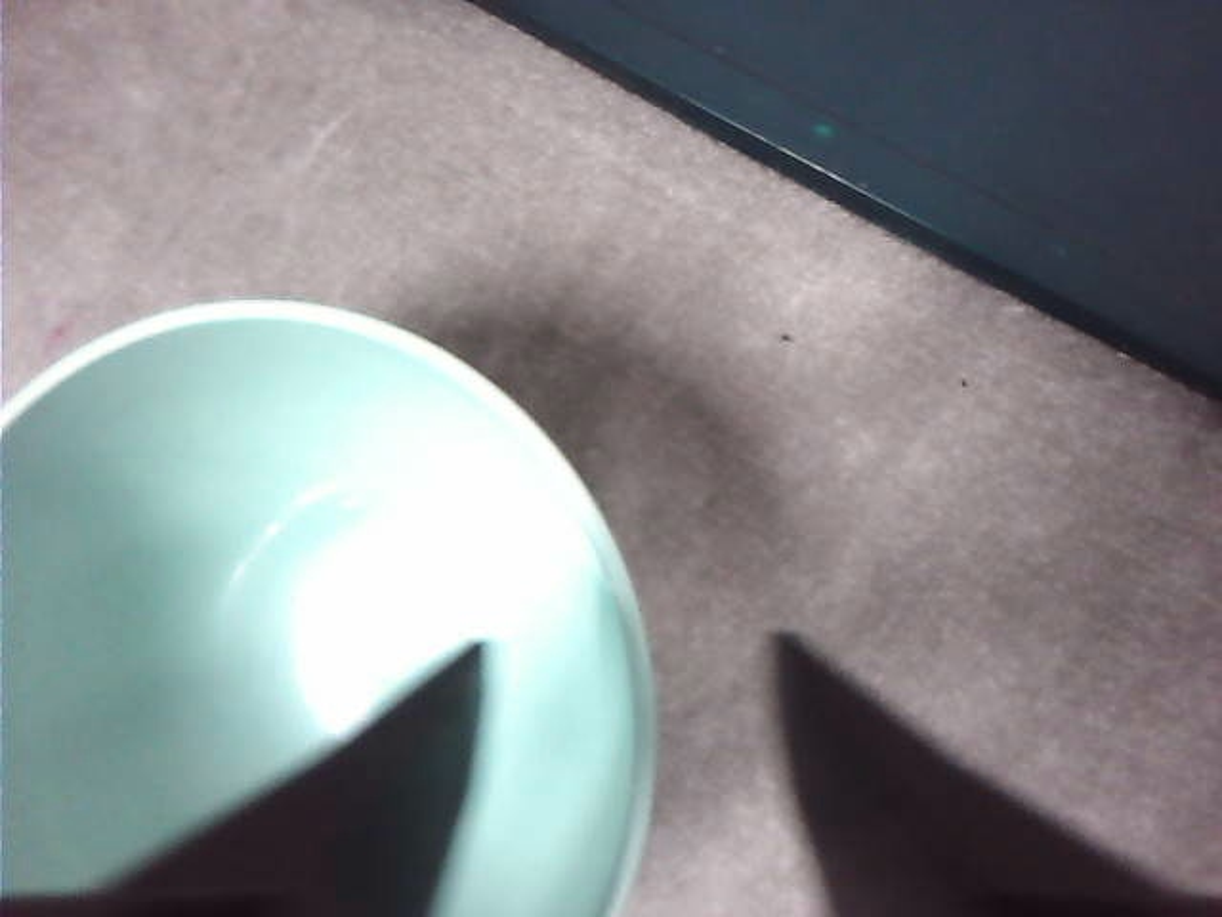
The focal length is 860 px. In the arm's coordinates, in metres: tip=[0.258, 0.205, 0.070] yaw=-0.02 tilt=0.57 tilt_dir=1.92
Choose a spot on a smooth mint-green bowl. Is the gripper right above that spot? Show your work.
Smooth mint-green bowl: at (273, 505)
Going straight down, the gripper lands at: (633, 663)
Offset right in the image: about -0.077 m
Offset up in the image: about 0.025 m
Image right, in the arm's axes = (cos(yaw), sin(yaw)) = (cos(-0.02), sin(-0.02)) = (1.000, -0.020)
Image up, in the arm's axes = (-sin(yaw), cos(yaw)) = (0.020, 1.000)
Move = offset right * image right + offset up * image up = -0.077 * (1.000, -0.020) + 0.025 * (0.020, 1.000) = (-0.076, 0.027) m
Goal = tip + move = (0.258, 0.205) + (-0.076, 0.027) = (0.182, 0.232) m
Distance to move = sqrt((-0.076)^2 + 0.027^2) = 0.081 m
Lined up (within 0.02 m)? 0.081 >= 0.02, so no
